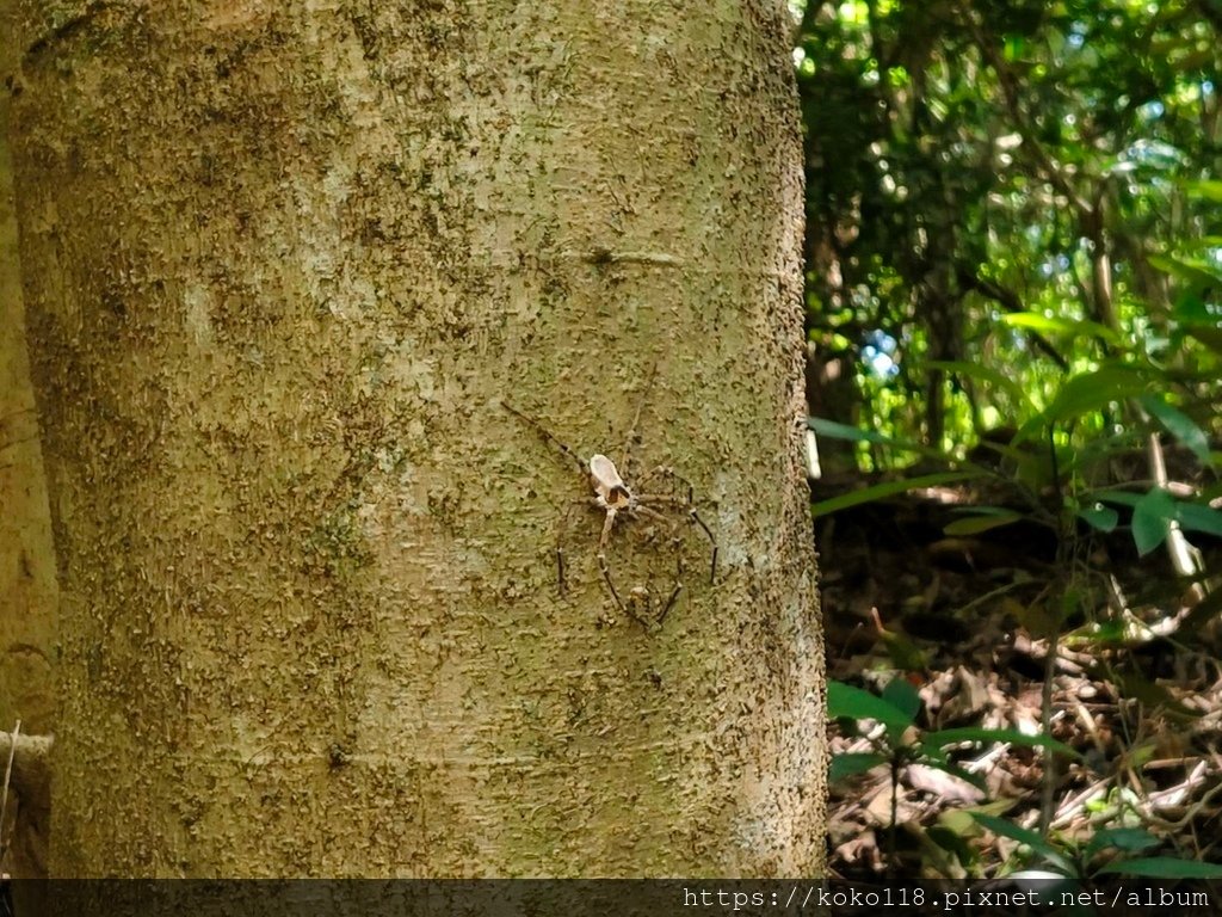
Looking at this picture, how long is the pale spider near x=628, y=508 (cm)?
9.9
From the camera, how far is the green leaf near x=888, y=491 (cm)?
128.2
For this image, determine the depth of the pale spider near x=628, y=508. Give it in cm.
69.9
